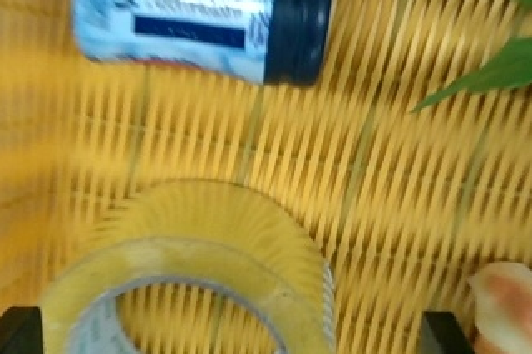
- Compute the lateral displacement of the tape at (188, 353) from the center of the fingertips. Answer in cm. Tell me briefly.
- 2.8 cm to the left.
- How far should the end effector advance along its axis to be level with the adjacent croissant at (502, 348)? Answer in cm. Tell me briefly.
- 7.0 cm or so.
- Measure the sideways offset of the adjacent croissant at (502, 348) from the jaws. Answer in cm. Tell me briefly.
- Around 9.5 cm to the right.
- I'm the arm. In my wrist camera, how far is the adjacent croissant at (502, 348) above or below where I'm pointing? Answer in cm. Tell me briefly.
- Just 4.4 cm down.
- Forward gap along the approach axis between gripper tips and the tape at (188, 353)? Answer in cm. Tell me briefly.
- 10.9 cm along the approach axis.
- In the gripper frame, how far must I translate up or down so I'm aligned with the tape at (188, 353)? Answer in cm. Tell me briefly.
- Around 6.7 cm down, I think.
